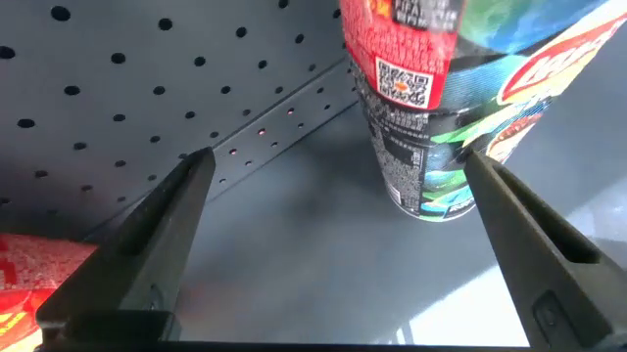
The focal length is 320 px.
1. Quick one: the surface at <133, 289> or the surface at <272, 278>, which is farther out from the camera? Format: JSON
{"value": "surface at <272, 278>"}
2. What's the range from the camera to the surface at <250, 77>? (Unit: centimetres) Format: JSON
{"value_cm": 18.0}
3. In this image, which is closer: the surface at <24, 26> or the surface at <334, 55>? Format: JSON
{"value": "surface at <24, 26>"}
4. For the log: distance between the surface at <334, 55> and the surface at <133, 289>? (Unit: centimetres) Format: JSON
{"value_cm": 17.4}
